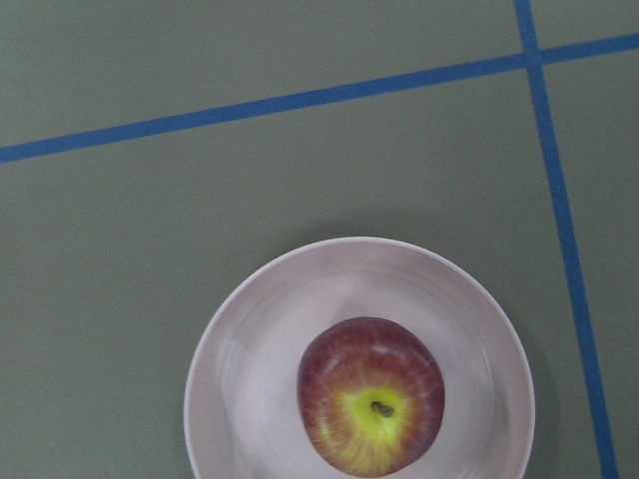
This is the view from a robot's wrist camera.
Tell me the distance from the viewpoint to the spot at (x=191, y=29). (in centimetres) 30.1 centimetres
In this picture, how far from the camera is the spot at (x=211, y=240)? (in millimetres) 299 millimetres
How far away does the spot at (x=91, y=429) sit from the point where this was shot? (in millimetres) 298 millimetres
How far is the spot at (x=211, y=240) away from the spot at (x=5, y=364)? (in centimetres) 15.7 centimetres
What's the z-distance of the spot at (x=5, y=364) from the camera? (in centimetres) 30.0 centimetres
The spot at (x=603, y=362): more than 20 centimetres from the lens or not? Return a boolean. True
